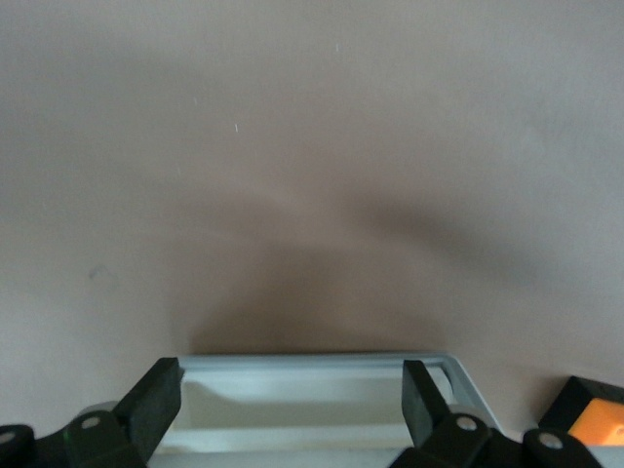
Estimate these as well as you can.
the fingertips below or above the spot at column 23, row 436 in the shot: above
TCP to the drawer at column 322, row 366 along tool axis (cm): 19
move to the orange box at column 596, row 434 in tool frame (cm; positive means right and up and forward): (28, -15, 19)
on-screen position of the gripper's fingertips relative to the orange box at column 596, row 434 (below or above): above
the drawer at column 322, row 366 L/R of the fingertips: right
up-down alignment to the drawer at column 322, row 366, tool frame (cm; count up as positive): -8
